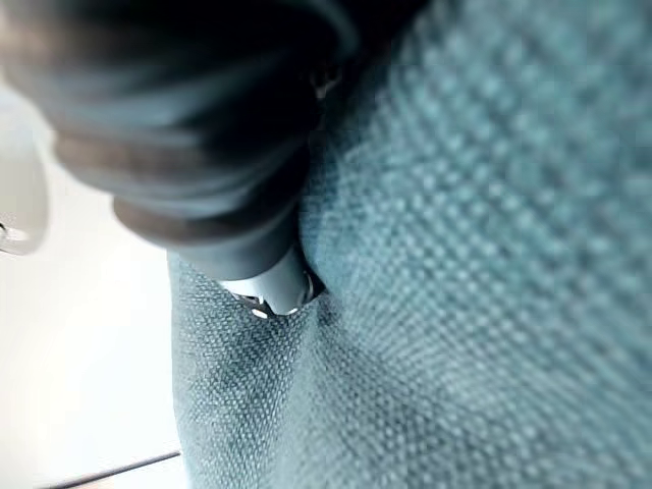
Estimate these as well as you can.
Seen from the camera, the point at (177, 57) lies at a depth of 1.6 in.
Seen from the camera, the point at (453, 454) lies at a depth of 2.6 in.
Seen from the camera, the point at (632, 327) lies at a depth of 1.7 in.
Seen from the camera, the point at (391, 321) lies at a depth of 2.8 in.
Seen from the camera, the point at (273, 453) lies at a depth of 3.9 in.
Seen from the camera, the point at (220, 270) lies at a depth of 3.2 in.
